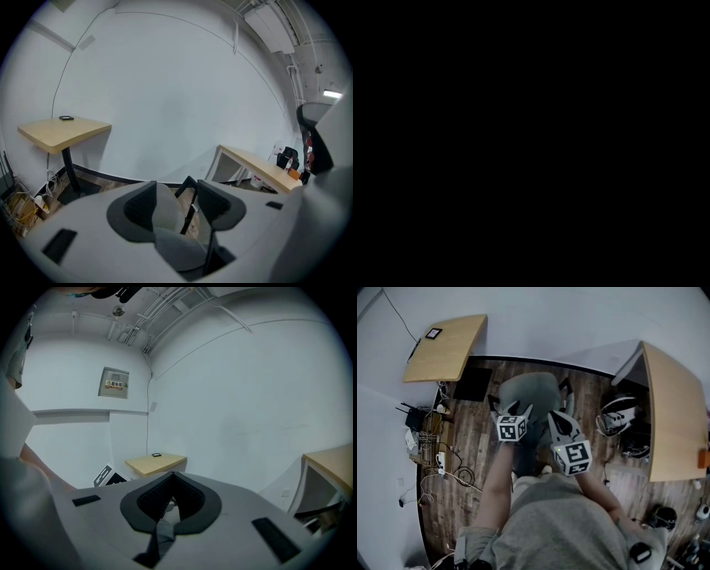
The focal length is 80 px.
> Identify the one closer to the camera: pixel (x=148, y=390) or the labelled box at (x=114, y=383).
labelled box at (x=114, y=383)
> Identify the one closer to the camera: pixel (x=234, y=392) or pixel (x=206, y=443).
pixel (x=234, y=392)
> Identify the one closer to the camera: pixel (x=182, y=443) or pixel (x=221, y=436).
pixel (x=221, y=436)
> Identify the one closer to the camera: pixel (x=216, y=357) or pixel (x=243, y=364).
pixel (x=243, y=364)
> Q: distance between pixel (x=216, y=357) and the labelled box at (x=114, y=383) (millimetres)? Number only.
1410
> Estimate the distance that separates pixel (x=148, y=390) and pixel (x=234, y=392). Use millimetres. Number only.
1347
